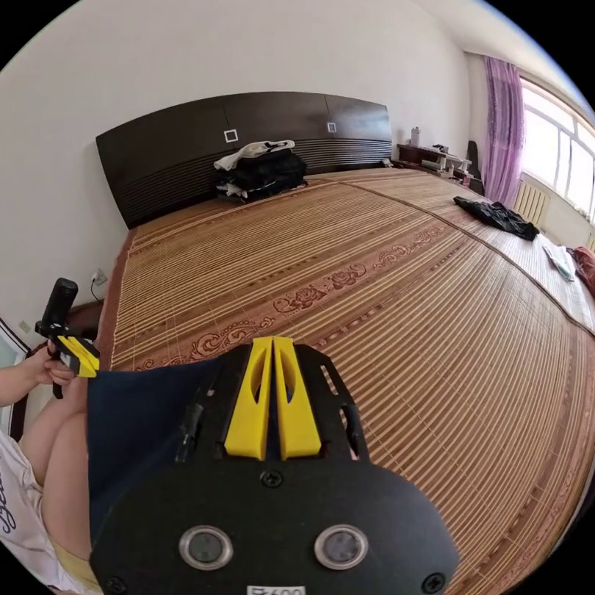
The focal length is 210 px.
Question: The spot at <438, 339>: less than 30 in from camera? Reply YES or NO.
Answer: YES

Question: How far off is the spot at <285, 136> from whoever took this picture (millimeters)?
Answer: 1134 mm

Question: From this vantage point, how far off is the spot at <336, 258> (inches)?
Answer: 19.3 in

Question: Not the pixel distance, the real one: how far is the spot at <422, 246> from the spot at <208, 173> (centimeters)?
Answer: 115.8 cm

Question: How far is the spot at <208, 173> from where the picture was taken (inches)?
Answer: 40.7 in

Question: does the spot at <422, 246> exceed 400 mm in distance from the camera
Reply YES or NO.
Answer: YES

